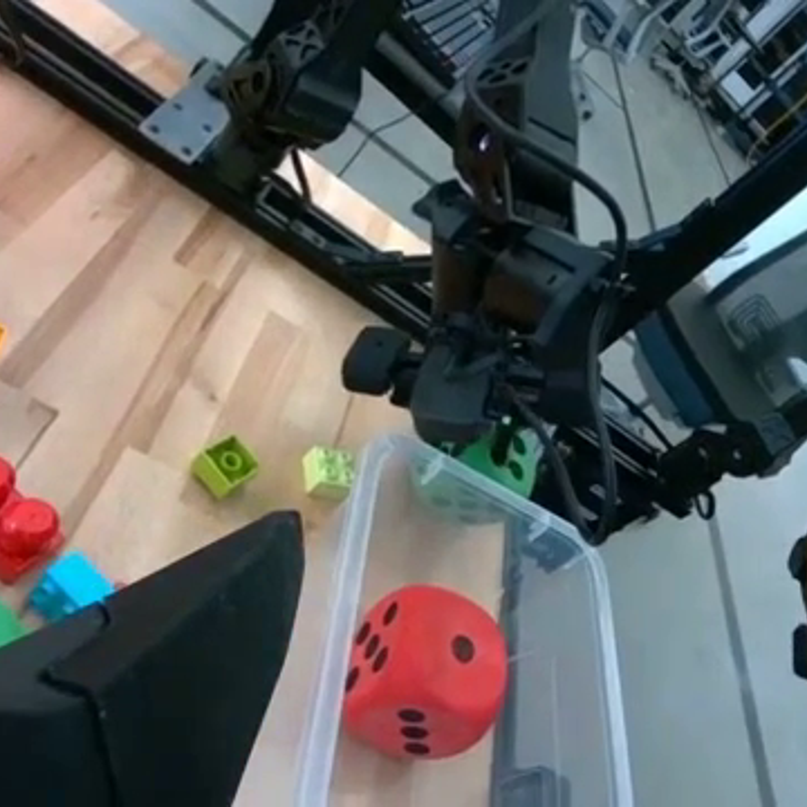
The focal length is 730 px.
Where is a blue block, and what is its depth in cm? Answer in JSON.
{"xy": [70, 586], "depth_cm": 36.8}
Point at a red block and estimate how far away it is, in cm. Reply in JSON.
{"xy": [1, 523], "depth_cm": 36.2}
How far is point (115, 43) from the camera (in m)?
0.686
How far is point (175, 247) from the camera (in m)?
0.598
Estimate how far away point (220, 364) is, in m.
0.559
